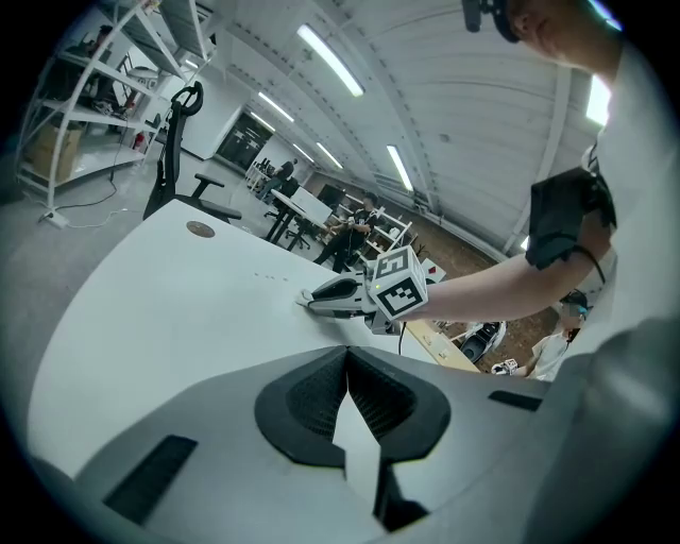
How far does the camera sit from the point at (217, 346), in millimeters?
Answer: 126
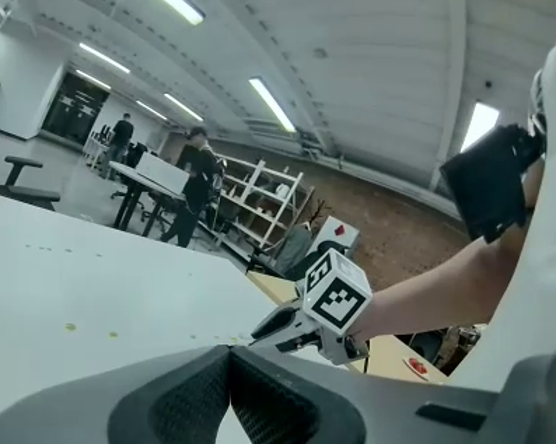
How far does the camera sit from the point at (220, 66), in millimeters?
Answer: 3126
